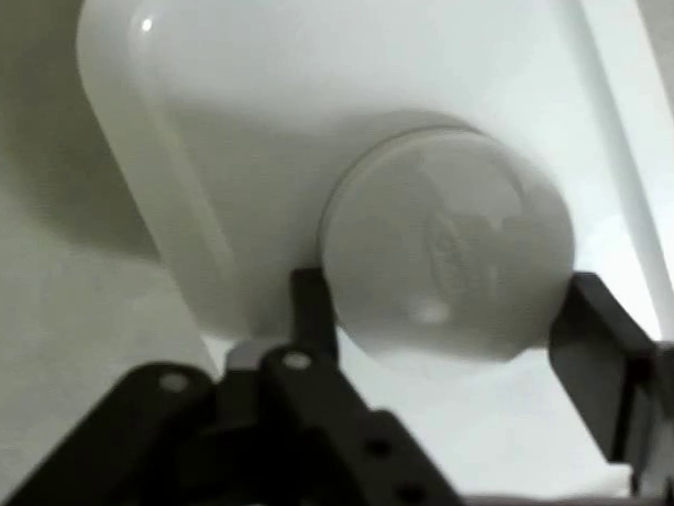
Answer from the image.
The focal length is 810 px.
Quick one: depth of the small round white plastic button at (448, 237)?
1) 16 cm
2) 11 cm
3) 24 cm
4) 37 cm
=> 1
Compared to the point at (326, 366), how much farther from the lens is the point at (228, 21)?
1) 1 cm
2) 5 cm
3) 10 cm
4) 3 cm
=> 4
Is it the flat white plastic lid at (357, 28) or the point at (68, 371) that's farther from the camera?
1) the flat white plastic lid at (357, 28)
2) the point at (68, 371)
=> 2
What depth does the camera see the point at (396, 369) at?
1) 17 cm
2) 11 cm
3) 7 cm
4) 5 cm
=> 1
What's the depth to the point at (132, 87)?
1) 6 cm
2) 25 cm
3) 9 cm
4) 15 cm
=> 4
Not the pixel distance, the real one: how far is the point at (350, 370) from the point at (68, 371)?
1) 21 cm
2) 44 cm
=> 1
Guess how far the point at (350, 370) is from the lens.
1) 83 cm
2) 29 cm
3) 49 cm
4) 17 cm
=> 4
